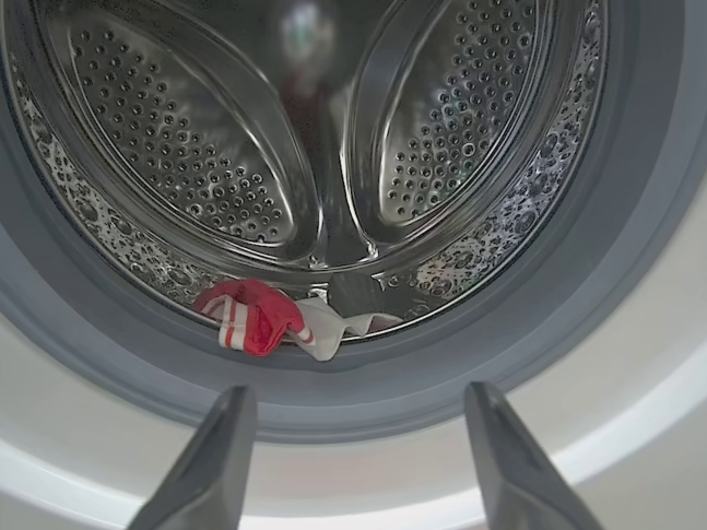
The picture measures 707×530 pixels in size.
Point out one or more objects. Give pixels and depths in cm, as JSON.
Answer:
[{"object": "perforated steel drum", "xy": [177, 141], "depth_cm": 51.5}]

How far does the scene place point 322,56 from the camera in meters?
0.51

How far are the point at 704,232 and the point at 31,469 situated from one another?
1.142 ft

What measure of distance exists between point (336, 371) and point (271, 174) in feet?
1.00

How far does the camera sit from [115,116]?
1.637ft

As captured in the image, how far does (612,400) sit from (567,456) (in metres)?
0.04

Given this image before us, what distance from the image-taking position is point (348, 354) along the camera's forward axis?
311mm

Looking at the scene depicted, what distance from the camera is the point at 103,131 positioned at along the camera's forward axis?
497 mm

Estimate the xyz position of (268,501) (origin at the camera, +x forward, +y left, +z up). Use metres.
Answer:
(0.303, 0.050, -0.139)

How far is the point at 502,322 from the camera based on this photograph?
11.05 inches

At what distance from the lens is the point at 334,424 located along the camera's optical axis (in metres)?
0.28

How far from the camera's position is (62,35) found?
46.9 centimetres

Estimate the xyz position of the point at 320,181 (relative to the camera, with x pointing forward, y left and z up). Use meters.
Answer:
(0.560, 0.035, 0.083)

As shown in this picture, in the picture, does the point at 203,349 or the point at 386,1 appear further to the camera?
the point at 386,1

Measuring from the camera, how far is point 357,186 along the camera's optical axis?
56.0cm

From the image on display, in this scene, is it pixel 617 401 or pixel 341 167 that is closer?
pixel 617 401

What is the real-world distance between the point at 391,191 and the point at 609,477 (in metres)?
0.34
